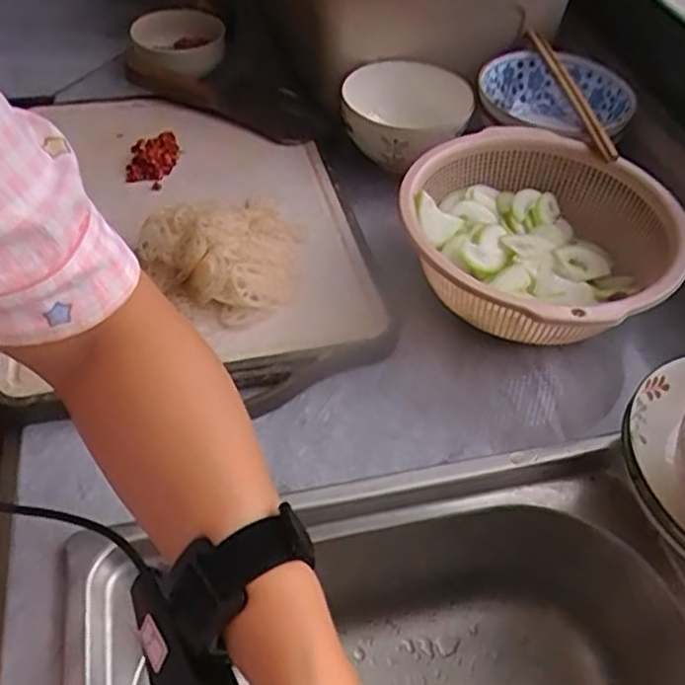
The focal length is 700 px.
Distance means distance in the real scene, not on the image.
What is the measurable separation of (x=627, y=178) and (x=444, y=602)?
0.376 m

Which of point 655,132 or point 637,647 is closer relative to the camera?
point 637,647

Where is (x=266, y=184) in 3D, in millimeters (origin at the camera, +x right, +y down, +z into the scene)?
(-73, -151, 662)

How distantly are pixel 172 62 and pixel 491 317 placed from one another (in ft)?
1.663

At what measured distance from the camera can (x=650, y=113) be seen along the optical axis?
686 mm

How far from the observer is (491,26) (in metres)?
0.718

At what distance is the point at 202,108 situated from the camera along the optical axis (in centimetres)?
73.1

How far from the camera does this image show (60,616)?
40.1 cm

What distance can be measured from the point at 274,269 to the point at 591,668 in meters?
0.393

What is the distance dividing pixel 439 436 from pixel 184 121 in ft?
1.392

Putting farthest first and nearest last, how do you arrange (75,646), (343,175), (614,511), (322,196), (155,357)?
(343,175) > (322,196) > (614,511) > (75,646) > (155,357)

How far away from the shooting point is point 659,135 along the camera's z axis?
678mm

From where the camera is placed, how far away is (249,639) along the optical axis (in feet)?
0.891

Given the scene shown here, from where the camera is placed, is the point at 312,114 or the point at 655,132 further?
the point at 312,114

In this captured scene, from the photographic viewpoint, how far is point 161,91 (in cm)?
73.6

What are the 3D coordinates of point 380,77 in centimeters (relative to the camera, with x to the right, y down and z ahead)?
(3.7, -26.1, 68.5)

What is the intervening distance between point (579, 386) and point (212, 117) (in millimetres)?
446

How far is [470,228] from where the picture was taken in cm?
57.7

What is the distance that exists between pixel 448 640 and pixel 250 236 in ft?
1.175

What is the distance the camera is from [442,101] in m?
0.679

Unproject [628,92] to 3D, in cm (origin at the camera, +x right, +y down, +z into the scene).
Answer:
(26.5, -23.2, 64.6)

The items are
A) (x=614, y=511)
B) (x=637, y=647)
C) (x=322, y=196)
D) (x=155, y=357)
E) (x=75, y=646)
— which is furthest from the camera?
(x=322, y=196)

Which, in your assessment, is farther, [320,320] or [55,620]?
[320,320]
